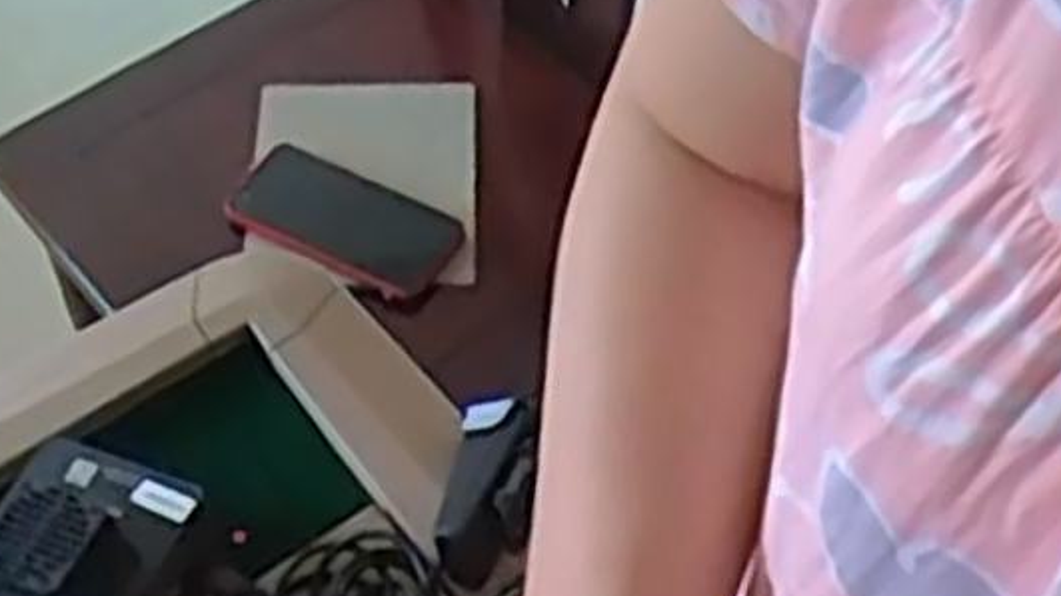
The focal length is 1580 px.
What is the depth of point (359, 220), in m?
1.103
